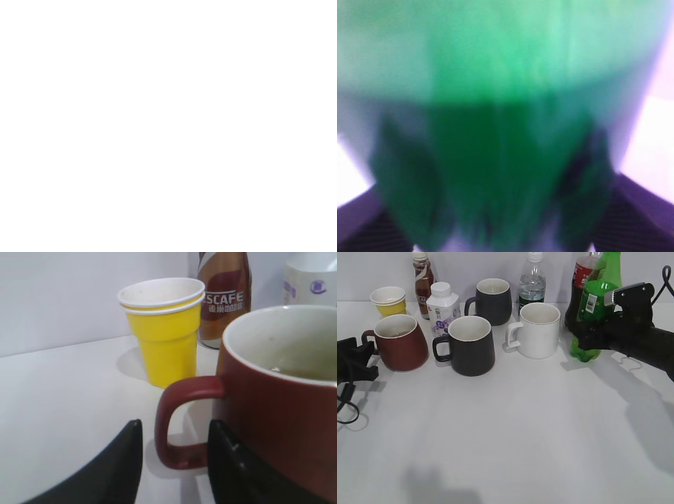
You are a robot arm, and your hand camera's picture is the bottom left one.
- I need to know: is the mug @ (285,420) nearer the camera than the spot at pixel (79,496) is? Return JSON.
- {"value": false}
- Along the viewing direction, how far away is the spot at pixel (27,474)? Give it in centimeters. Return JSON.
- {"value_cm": 17.4}
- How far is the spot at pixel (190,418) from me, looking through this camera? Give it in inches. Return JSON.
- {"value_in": 7.8}
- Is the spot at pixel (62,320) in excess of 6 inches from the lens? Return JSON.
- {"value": true}
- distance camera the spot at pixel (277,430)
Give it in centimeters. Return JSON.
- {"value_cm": 9.5}
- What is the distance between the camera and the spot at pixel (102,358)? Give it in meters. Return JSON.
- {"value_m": 0.300}
